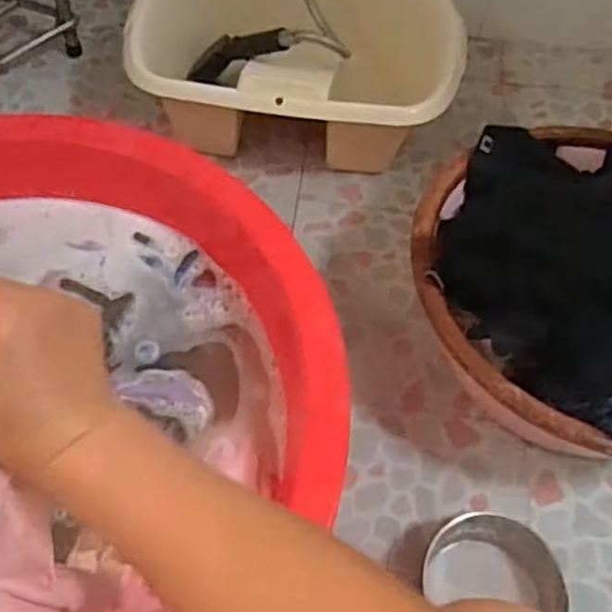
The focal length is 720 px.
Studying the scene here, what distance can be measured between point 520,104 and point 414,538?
26.52 inches

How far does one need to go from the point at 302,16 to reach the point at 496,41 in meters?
0.338

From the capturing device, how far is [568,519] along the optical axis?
0.790 metres

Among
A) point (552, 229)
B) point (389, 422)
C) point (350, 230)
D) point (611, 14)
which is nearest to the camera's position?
point (552, 229)

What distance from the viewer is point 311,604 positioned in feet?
0.852

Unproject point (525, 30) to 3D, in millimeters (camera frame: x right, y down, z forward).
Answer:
(346, -436, 1144)

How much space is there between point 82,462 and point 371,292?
65.1cm

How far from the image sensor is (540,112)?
110.8 centimetres

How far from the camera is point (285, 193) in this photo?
3.286 feet

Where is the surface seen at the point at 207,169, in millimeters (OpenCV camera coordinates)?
(-108, -151, 782)

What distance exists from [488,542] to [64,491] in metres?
0.542

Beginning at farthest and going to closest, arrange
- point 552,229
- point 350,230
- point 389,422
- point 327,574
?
point 350,230 → point 389,422 → point 552,229 → point 327,574

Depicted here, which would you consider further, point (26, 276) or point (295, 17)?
point (295, 17)

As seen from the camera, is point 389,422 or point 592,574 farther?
point 389,422

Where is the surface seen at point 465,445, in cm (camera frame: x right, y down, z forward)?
(17.7, 15.5, 82.9)

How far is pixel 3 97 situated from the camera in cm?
105.7

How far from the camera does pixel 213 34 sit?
3.373 ft

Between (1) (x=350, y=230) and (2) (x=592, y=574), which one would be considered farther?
(1) (x=350, y=230)

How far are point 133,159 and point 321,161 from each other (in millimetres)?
304

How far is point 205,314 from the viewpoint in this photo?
0.805 meters

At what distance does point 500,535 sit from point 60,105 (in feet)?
2.743

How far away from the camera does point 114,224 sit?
2.787 feet

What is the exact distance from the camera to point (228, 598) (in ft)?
0.906
